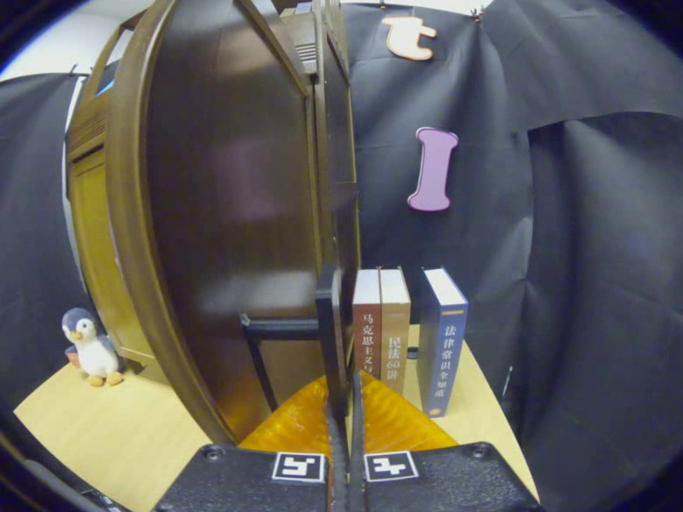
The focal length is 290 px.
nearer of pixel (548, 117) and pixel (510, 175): pixel (548, 117)
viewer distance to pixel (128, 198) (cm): 6
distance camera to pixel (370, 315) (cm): 38
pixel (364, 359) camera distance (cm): 40
